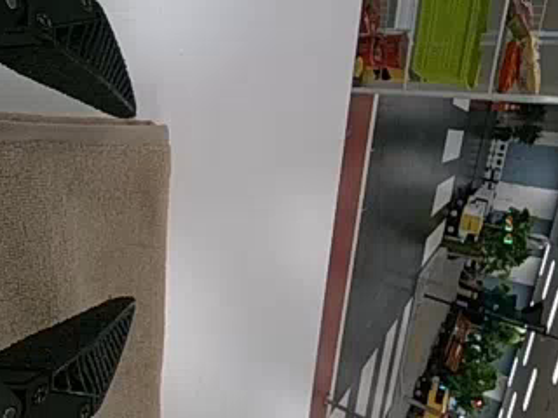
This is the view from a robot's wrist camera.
Q1. which one is more distant point 417,222 or the towel at 88,201
A1. point 417,222

Q2. What's the depth to point 328,47? In cm, please. No need to be exact.
A2. 48 centimeters

Q3. How much distance separates the camera from point 323,255? In cm, please. No need to be exact.
A3. 61 centimeters

Q4. Camera distance of point 265,49? In cm, please. No need to be exact.
A4. 37 centimeters

